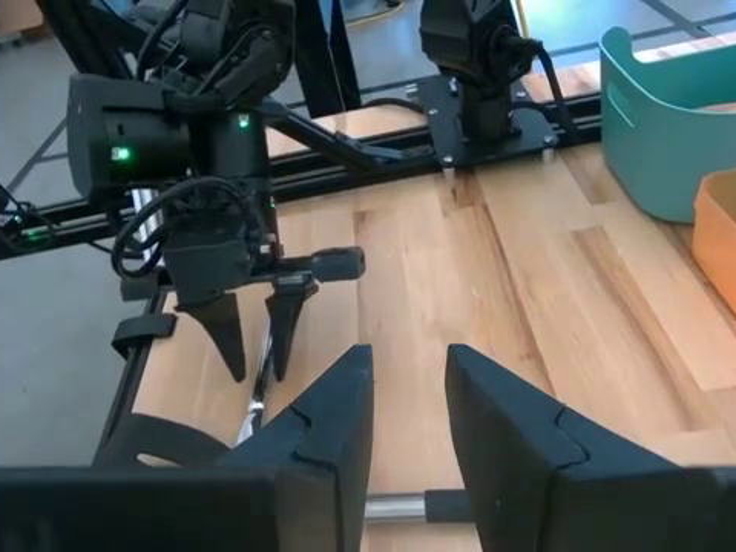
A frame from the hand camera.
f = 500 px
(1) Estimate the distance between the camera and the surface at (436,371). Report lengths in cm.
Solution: 38.2
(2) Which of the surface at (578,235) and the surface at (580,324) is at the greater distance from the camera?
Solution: surface at (578,235)
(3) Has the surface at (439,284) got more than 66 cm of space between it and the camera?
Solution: No.
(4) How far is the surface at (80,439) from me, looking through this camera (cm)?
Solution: 140.3
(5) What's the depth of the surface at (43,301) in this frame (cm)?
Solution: 187.7
